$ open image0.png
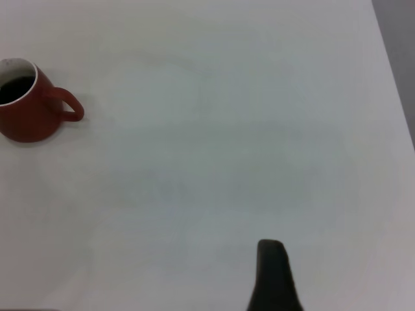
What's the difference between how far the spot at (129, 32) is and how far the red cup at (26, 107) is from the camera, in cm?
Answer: Approximately 17.1 centimeters.
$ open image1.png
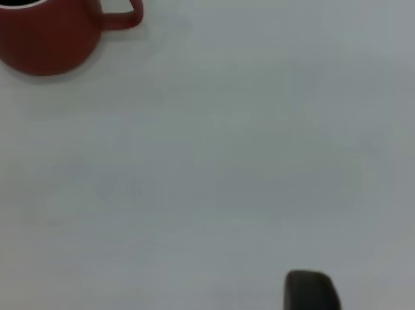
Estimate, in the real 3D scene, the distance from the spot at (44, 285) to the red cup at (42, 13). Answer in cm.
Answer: Looks like 19.1 centimeters.
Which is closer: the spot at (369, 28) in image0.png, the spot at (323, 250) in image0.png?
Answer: The spot at (323, 250) in image0.png, I think.
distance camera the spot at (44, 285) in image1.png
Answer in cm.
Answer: Around 49.3 centimeters.
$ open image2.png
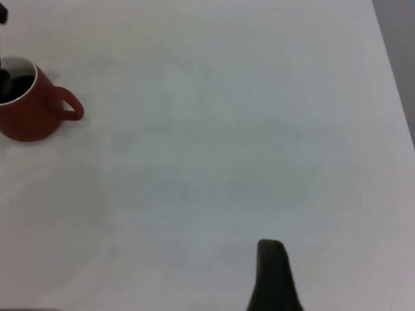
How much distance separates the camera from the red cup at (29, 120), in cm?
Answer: Looks like 51.9 centimeters.
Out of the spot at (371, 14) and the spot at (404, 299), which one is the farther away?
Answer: The spot at (371, 14), it's more distant.
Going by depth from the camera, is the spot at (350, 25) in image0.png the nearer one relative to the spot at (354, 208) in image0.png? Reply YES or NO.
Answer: NO
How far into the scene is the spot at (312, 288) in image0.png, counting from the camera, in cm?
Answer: Roughly 46.5 centimeters from the viewpoint.
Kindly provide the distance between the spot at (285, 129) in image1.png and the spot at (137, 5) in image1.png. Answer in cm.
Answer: Close to 15.3 centimeters.
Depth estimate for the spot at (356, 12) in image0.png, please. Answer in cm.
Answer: Approximately 68.7 centimeters.
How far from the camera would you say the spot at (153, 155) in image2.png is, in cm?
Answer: The camera is 55.2 centimeters from the spot at (153, 155) in image2.png.
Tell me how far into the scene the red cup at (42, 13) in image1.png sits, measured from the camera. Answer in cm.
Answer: The red cup at (42, 13) in image1.png sits about 48.7 centimeters away.
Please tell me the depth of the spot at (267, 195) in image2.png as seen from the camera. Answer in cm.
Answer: Approximately 52.2 centimeters.
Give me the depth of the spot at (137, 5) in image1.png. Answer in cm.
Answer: I'd estimate 55.4 centimeters.
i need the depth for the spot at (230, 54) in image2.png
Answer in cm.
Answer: Somewhere near 64.1 centimeters.
